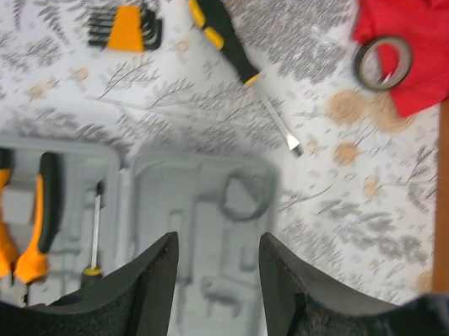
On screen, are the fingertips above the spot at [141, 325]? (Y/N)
Y
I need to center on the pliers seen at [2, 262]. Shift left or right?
left
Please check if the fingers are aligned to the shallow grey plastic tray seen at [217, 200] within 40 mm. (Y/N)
N
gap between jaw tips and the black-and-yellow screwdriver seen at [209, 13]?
188 mm
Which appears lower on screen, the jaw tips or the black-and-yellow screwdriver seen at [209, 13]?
the jaw tips
